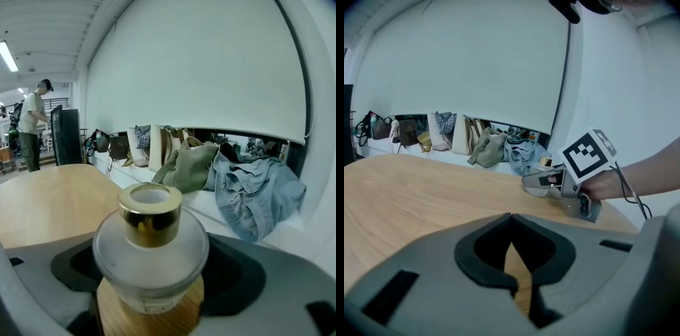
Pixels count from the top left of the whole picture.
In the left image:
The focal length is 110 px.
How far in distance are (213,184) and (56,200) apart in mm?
475

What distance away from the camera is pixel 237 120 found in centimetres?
46.0

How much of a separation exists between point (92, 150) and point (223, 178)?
1798 millimetres

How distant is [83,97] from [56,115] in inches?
68.83

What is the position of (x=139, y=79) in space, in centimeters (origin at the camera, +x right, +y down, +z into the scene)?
(-22.6, -77.9, 82.1)

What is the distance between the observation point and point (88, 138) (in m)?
1.58

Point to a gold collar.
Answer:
(150, 215)

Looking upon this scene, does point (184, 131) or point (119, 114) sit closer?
point (184, 131)

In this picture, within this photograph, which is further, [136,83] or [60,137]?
[60,137]

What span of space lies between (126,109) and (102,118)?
0.81 m

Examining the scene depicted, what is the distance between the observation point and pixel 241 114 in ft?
1.46

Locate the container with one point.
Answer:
(151, 262)

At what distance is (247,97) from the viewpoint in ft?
1.34

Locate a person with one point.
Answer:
[30,124]

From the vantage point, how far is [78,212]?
0.16m

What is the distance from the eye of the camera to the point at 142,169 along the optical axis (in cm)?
66.6

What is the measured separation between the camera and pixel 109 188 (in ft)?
0.87

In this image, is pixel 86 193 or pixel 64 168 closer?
pixel 86 193

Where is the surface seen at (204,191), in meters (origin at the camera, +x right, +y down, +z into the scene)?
(0.136, 0.086, 0.412)

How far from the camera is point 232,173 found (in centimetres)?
39.7
